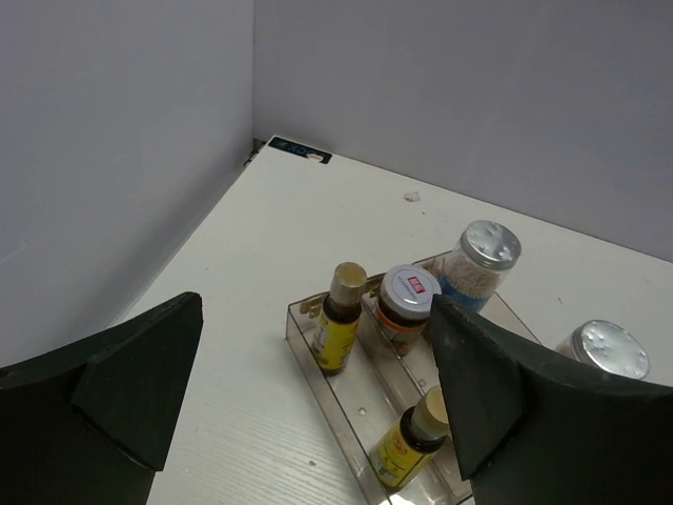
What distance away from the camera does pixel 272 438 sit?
400mm

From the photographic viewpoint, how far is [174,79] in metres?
0.472

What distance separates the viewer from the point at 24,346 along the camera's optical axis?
38.5 centimetres

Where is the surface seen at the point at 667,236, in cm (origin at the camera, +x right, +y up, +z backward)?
(52.9, 3.2, -63.8)

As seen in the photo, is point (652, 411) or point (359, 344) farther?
point (359, 344)

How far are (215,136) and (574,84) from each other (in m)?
0.503

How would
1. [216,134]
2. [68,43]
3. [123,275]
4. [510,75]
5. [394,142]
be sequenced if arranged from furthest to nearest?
1. [394,142]
2. [216,134]
3. [510,75]
4. [123,275]
5. [68,43]

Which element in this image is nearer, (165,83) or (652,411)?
(652,411)

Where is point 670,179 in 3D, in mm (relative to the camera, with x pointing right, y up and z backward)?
(486, 110, -581)

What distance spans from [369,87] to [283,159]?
0.182m

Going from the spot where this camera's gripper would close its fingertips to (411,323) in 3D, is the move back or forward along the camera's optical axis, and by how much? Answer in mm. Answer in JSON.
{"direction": "forward", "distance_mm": 270}

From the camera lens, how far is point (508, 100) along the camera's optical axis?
57.9cm

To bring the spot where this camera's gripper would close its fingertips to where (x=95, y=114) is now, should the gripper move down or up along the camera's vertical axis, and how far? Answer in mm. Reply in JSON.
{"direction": "up", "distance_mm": 148}

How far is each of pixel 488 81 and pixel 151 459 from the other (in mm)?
612

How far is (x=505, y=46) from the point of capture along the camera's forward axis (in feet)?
1.754

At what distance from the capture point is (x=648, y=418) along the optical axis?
0.047 meters

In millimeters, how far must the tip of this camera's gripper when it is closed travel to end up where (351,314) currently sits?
229

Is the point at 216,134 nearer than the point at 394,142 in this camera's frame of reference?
Yes

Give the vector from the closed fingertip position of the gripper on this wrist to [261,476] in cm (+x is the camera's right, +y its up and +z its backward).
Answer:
(-5.6, -18.5, -22.7)

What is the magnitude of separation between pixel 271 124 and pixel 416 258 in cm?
35.7

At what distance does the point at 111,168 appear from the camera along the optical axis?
0.423 m

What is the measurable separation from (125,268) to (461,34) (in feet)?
1.724

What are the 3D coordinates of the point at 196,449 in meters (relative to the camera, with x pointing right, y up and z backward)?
(-0.124, -0.181, -0.383)

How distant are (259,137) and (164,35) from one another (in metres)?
0.332

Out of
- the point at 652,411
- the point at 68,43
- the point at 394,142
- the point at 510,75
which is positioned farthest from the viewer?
the point at 394,142

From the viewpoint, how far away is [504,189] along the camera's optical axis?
0.674 meters

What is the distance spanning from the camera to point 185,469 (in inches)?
14.59
